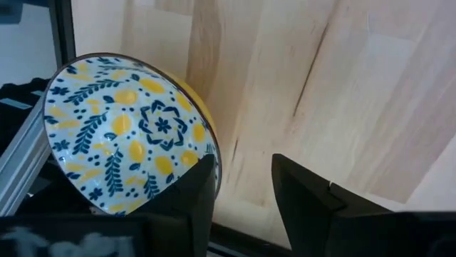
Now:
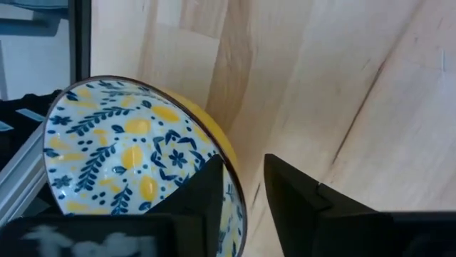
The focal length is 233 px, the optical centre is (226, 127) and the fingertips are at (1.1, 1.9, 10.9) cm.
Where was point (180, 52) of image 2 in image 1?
[158, 29]
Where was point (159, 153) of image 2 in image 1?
[146, 121]
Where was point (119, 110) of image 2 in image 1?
[110, 82]
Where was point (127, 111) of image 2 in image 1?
[117, 83]
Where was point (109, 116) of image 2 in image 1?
[101, 87]
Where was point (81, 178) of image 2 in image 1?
[77, 143]
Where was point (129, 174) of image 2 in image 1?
[119, 139]
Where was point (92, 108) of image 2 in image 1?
[87, 81]
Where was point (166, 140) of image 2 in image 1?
[152, 109]
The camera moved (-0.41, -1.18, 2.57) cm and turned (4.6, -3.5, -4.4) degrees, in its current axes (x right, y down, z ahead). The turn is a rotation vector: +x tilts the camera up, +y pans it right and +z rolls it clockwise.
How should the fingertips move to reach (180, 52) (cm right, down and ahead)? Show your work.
Same point in image 1: (158, 29)
Lens distortion: small
Corrected for the turn = (158, 29) rotated by (-4.6, 3.5, 4.4) degrees = (182, 47)
Parallax in y = 47 − 52 = -5 px, too small to triangulate
Depth ≈ 14.3 cm
Right of the camera = (x − centre x) × depth ÷ focal length = (180 − 226) × 14.3 ÷ 233 = -2.8 cm
Down from the camera = (y − centre y) × depth ÷ focal length = (52 − 127) × 14.3 ÷ 233 = -4.6 cm
Offset = (right, down, depth) − fingertips = (-2.8, -4.6, 14.3) − (1.1, 1.9, 10.9) = (-3.9, -6.5, 3.4) cm
If I closed now, would that point be between the fingertips? no
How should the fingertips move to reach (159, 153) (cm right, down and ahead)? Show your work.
Same point in image 1: (146, 121)
Lens distortion: small
Corrected for the turn = (146, 121) rotated by (-4.6, 3.5, 4.4) degrees = (162, 134)
Parallax in y = 134 − 153 = -19 px
Pixels from centre = 134 − 127 = 7 px
Depth = (focal length × move down − pixels from centre × move ahead) ÷ parallax = (233 × (-1.18) − 7 × 2.57) ÷ (-19) = (-274.94 − 17.99) ÷ (-19) = -292.93 ÷ (-19) = 15.4 cm
Right of the camera = (x − centre x) × depth ÷ focal length = (159 − 226) × 15.4 ÷ 233 = -4.4 cm
Down from the camera = (y − centre y) × depth ÷ focal length = (153 − 127) × 15.4 ÷ 233 = 1.7 cm
Offset = (right, down, depth) − fingertips = (-4.4, 1.7, 15.4) − (1.1, 1.9, 10.9) = (-5.5, -0.2, 4.5) cm
If I closed now, would that point be between the fingertips? no
